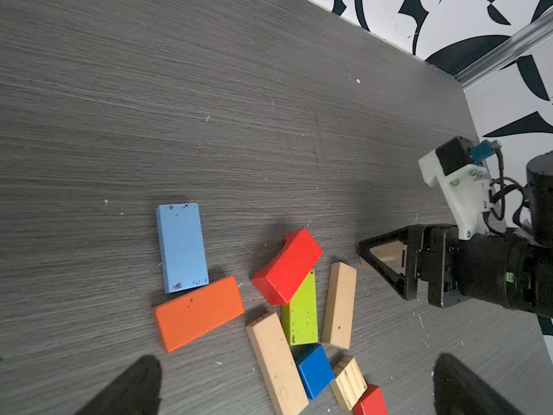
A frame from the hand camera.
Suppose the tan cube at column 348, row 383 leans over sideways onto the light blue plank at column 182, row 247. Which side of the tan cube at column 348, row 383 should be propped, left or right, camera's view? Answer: left
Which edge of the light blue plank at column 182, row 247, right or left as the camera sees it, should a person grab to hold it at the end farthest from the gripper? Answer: left
